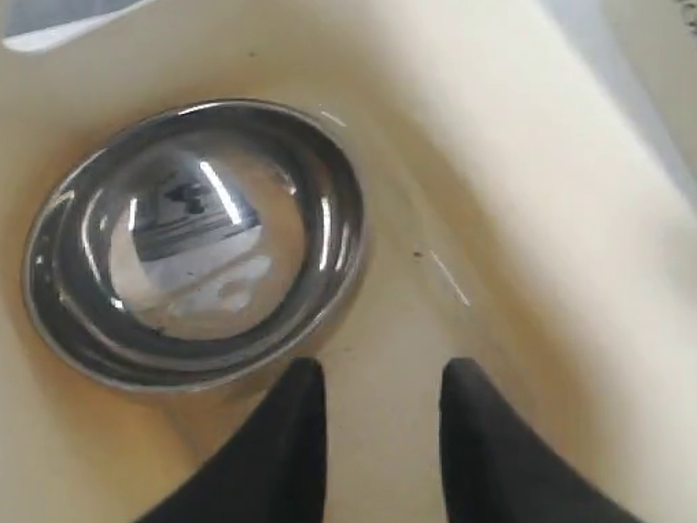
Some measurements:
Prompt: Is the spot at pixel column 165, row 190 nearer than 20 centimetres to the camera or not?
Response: No.

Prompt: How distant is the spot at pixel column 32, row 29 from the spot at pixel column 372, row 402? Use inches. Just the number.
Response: 7.7

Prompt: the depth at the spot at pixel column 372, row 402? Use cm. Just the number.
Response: 30.3

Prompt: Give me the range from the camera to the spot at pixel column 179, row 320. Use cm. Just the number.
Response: 25.8

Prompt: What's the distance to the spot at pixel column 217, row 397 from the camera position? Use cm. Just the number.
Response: 29.2

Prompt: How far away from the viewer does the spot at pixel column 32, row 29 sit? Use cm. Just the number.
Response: 22.7

